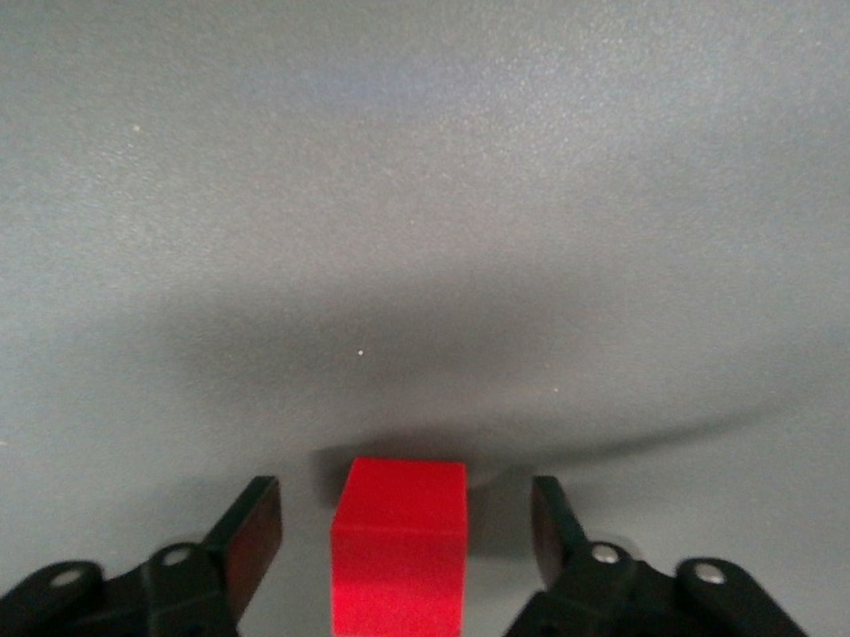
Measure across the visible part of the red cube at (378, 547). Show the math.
Actual size ≈ 3.2 cm
Edges: (332, 547), (465, 547)
Size in the image = 465 − 332 = 133 px
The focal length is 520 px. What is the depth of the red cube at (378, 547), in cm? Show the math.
Distance = focal length × actual size / size in the image = 520 × 3.2 / 133 = 12.5 cm
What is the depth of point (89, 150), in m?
0.14
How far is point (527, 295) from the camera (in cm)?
14.4
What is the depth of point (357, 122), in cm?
13.6
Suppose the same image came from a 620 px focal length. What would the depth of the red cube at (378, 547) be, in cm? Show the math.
Distance = focal length × actual size / size in the image = 620 × 3.2 / 133 = 14.9 cm
